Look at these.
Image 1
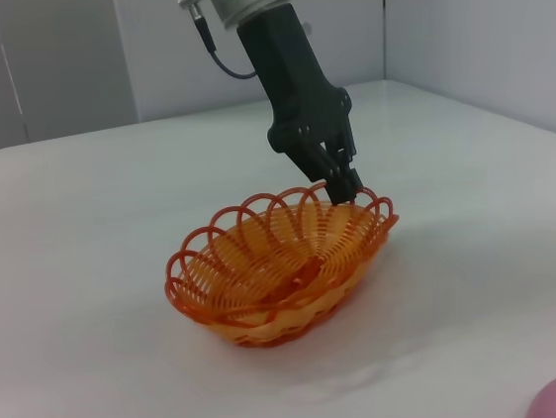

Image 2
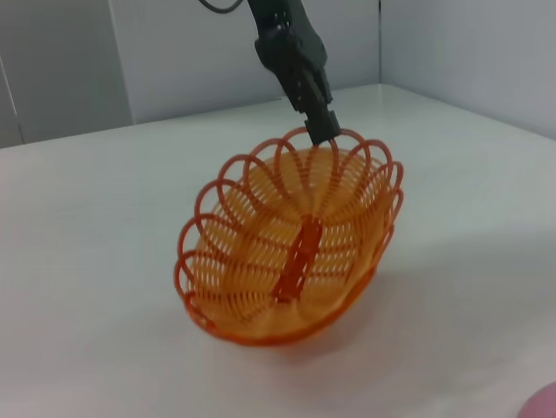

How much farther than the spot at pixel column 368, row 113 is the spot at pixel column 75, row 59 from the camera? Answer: ~0.248 m.
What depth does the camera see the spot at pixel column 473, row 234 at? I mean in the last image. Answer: ~0.466 m.
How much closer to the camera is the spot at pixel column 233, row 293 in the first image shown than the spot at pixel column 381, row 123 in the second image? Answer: 0.374 m.
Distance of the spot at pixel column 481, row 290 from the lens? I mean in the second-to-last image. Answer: ~0.387 m.
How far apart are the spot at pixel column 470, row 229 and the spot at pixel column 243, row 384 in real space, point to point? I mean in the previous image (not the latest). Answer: ~0.232 m.
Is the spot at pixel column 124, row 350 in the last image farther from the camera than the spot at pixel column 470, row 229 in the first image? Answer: No.
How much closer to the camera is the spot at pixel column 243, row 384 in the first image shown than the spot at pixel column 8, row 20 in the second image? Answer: 0.681 m.
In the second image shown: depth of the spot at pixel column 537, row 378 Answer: ~0.314 m.
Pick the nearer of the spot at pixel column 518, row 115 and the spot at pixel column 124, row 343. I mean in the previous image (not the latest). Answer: The spot at pixel column 124, row 343.
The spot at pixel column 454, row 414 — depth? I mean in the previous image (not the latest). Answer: ~0.292 m.
